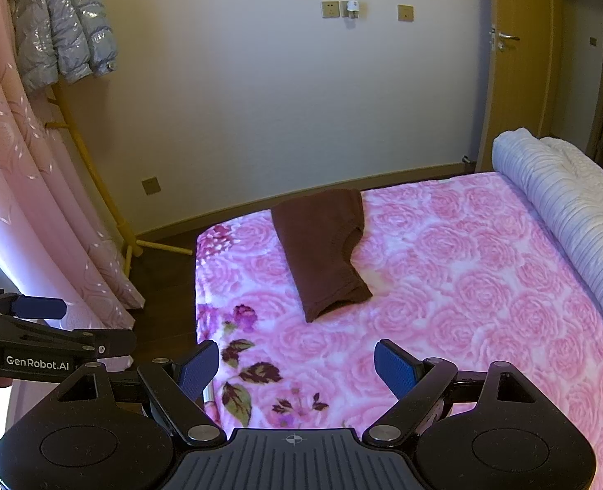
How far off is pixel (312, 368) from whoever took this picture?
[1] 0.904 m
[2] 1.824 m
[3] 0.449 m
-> 3
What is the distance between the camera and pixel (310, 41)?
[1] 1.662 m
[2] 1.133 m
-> 2
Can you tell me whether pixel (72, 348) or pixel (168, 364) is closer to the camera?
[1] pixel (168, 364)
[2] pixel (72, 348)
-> 1
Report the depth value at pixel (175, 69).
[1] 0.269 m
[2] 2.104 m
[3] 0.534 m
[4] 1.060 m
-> 4
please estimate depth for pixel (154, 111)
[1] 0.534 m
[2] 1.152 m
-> 2
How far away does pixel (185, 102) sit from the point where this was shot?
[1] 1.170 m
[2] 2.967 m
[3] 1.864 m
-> 1
